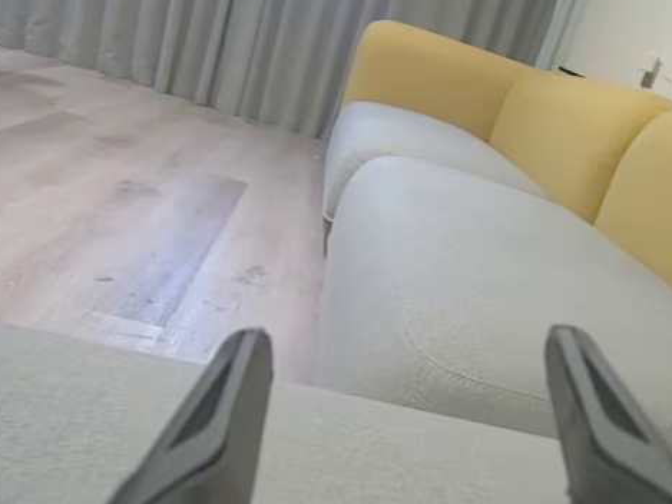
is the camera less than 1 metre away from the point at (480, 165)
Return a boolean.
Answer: false
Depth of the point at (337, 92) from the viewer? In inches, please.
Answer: 144.1
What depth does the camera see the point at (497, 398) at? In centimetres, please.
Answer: 60.6
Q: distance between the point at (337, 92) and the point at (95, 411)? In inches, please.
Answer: 135.1
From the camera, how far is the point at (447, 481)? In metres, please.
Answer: 0.360
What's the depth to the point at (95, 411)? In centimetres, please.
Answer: 34.8
